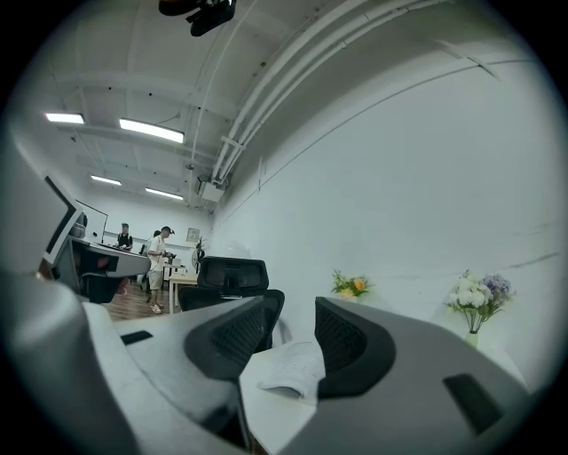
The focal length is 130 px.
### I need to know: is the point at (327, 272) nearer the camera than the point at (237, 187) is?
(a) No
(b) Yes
(b)

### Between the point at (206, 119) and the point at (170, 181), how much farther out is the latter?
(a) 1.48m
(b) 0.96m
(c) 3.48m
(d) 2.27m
(a)

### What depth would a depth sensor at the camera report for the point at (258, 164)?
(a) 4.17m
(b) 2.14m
(b)

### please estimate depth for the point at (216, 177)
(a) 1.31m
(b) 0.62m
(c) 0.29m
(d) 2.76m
(d)

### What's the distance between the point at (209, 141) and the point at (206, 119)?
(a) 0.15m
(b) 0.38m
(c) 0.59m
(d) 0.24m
(c)

